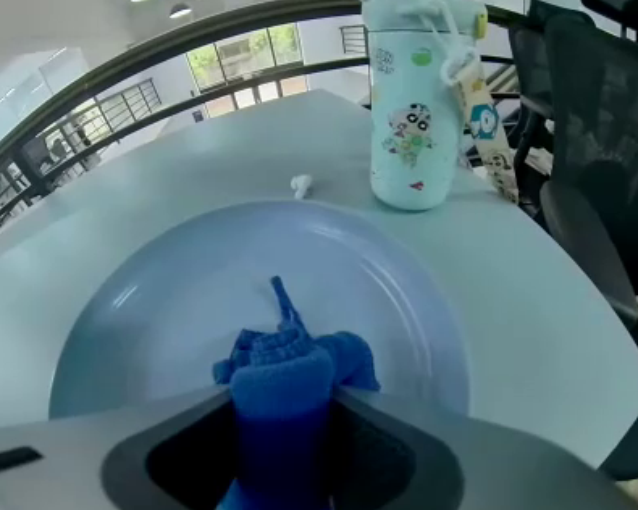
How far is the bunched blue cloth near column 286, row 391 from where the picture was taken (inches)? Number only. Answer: 3.0
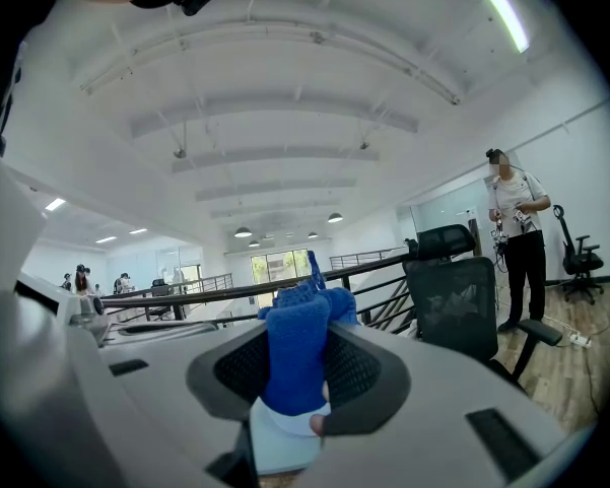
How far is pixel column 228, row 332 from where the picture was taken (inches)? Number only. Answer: 2.8
